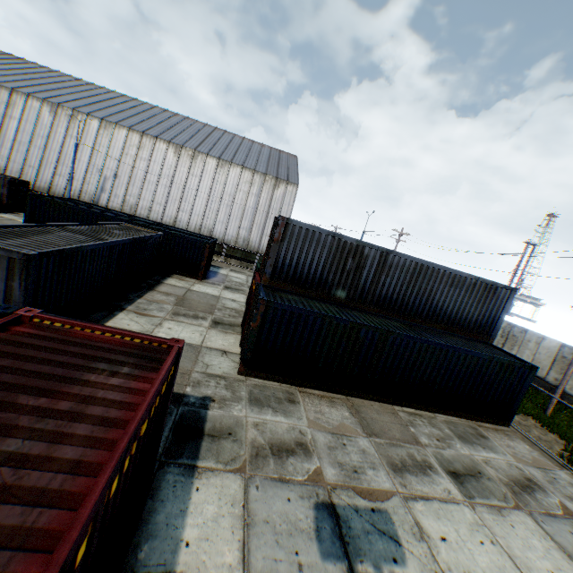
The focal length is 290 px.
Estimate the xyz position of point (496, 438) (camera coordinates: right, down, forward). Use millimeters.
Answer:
(8416, 6083, 11484)

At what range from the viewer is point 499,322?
1443 cm

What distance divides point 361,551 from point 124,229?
1748 cm

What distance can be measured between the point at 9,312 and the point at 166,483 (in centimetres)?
424

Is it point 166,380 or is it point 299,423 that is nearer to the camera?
point 166,380

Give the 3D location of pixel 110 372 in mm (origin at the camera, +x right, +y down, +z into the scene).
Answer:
(-2459, 1195, 4004)

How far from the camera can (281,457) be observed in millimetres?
7281

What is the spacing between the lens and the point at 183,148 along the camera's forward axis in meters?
33.3

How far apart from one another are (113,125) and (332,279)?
33.6 meters

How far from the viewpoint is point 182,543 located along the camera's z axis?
4.82m

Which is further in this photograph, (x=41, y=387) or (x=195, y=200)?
(x=195, y=200)

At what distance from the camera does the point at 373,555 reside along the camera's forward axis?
5.55m

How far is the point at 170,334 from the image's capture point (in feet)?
39.4

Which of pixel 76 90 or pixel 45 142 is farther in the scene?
pixel 76 90

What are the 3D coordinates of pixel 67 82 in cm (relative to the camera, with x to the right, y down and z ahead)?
(-2834, -2637, 3709)

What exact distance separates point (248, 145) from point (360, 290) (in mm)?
36466

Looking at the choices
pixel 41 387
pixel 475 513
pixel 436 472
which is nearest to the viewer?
pixel 41 387

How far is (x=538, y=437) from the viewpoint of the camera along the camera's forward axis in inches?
516

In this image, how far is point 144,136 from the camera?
32531 millimetres

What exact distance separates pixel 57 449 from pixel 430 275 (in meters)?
14.1

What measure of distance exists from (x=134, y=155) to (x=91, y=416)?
1441 inches

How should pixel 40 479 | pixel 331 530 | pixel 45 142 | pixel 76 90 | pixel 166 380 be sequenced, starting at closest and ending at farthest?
pixel 40 479, pixel 166 380, pixel 331 530, pixel 45 142, pixel 76 90

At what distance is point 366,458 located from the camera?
26.7 feet
